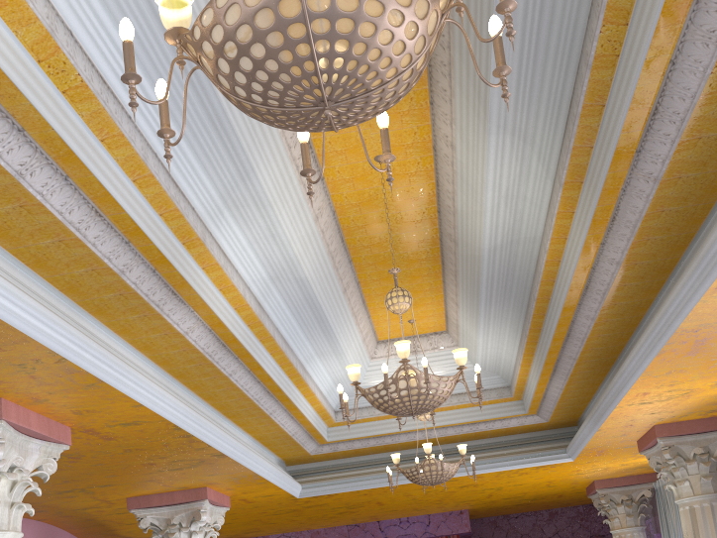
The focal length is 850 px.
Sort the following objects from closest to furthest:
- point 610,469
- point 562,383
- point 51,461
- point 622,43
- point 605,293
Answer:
point 622,43 → point 51,461 → point 605,293 → point 562,383 → point 610,469

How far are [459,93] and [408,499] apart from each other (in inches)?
365

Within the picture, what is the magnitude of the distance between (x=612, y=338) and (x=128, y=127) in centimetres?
521

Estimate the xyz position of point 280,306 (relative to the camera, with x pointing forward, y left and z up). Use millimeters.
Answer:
(8068, 727, -356)

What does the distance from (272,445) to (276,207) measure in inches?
208

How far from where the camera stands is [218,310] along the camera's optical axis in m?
6.77

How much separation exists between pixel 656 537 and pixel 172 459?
9.99m

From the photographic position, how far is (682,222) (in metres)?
5.92

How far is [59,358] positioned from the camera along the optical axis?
17.2 ft

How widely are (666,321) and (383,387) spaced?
214cm

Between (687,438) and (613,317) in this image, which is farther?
(687,438)

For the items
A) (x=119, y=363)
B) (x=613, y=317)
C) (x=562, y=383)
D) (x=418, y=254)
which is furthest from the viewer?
(x=562, y=383)

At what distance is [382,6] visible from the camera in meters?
2.35

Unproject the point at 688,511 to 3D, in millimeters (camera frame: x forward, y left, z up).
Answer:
(9759, -3953, -2842)

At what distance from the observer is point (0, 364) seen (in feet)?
17.1

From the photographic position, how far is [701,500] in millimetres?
9681

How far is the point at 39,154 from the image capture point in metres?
4.41

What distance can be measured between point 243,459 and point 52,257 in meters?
4.38

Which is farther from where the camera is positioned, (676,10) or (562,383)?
(562,383)

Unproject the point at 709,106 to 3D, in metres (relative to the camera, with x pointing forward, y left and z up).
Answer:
(4.62, -1.78, 0.79)

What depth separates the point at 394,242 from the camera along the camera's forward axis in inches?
333

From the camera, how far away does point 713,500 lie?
31.7ft

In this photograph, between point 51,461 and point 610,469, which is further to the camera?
point 610,469
